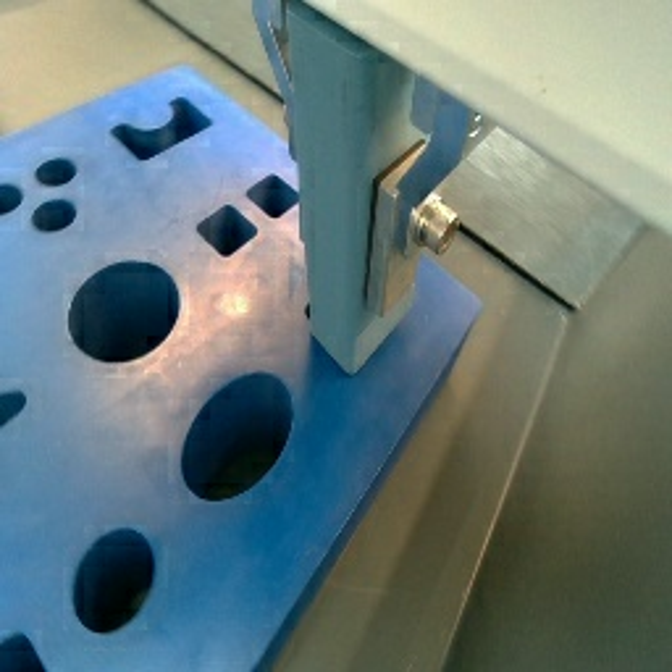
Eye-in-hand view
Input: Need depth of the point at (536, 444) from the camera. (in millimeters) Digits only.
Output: 214
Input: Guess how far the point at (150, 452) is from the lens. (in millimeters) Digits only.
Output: 142
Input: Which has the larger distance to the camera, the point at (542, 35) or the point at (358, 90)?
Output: point at (358, 90)
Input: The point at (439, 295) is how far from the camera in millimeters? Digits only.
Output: 199
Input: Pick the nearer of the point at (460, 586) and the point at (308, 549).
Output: point at (308, 549)
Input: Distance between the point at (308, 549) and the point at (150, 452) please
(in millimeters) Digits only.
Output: 60
